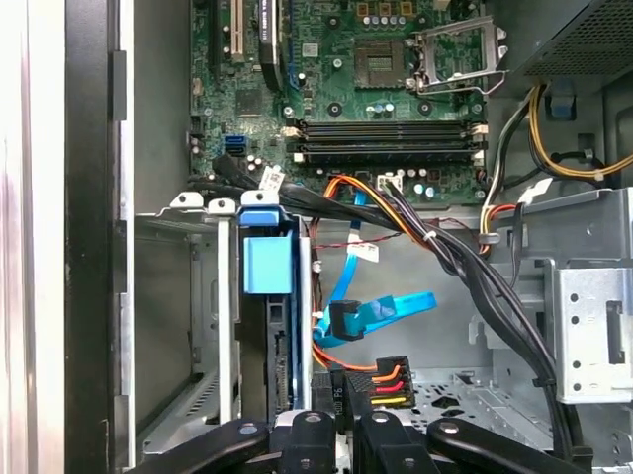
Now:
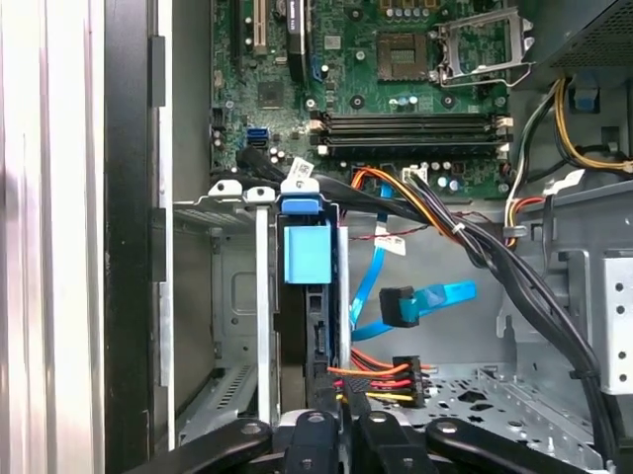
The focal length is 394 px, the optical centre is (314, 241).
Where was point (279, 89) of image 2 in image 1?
[257, 96]
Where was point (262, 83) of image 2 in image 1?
[240, 90]
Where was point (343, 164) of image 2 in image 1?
[320, 171]
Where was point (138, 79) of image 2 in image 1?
[99, 94]
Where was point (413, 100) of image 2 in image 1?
[390, 107]
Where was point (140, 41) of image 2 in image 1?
[101, 56]
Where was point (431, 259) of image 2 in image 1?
[409, 265]
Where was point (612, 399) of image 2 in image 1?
[571, 407]
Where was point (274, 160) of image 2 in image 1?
[251, 167]
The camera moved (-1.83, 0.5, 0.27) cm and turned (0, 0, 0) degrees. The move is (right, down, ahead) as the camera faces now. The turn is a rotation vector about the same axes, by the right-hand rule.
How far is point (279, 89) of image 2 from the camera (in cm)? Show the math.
Match in image 1: (257, 96)
Lens distortion: small
Without the rotation = (257, 96) rotated by (0, 0, 0) degrees = (257, 96)
Disparity in x = 257 − 279 = -22 px
Pixels from centre = 257 − 314 = -57 px
Depth = (focal length × move right − pixels from centre × move ahead) ÷ disparity = (394 × (-1.83) − (-57) × 0.27) ÷ (-22) = (-721.02 − (-15.39)) ÷ (-22) = -705.63 ÷ (-22) = 32.1 cm
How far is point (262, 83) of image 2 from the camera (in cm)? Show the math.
Match in image 1: (240, 90)
Lens distortion: small
Without the rotation = (240, 90) rotated by (0, 0, 0) degrees = (240, 90)
Disparity in x = 240 − 262 = -22 px
Pixels from centre = 240 − 314 = -74 px
Depth = (focal length × move right − pixels from centre × move ahead) ÷ disparity = (394 × (-1.83) − (-74) × 0.27) ÷ (-22) = (-721.02 − (-19.98)) ÷ (-22) = -701.04 ÷ (-22) = 31.9 cm
